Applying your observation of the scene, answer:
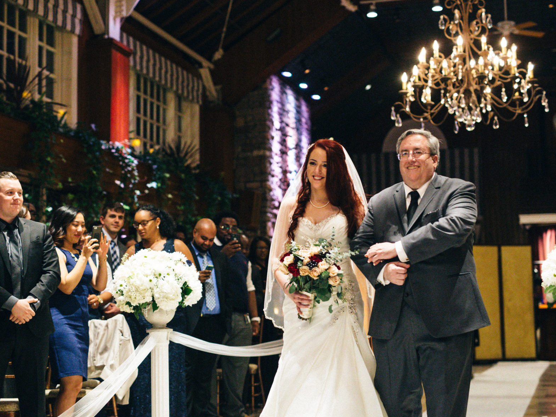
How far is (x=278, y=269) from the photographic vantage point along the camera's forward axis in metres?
3.76

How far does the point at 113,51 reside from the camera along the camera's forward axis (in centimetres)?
916

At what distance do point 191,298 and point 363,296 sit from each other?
40.3 inches

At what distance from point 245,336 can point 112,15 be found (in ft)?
16.7

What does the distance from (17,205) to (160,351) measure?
111 cm

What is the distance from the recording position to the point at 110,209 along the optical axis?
5.51 metres

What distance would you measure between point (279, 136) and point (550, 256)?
829 centimetres

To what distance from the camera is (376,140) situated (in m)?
17.0

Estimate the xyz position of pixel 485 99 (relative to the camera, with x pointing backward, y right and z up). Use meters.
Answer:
(-8.69, 2.58, 1.35)

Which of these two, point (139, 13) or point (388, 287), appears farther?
point (139, 13)

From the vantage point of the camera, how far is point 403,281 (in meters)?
3.09

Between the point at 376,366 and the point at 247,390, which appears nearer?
the point at 376,366

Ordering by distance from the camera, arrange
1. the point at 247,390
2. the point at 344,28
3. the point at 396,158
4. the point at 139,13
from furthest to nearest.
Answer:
1. the point at 396,158
2. the point at 344,28
3. the point at 139,13
4. the point at 247,390

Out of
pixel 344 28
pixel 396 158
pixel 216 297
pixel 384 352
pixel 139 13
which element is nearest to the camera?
pixel 384 352

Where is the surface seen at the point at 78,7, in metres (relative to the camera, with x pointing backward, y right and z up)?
(-8.91, -2.51, 2.53)

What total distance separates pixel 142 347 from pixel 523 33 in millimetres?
6604

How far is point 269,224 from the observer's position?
38.9 ft

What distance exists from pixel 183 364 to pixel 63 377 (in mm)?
814

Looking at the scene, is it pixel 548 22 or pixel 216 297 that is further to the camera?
pixel 548 22

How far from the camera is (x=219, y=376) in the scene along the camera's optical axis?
20.6ft

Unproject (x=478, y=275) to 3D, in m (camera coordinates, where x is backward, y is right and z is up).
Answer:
(-13.37, 3.82, -1.28)

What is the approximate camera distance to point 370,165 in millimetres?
16002

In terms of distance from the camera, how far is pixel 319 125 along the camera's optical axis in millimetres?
15399
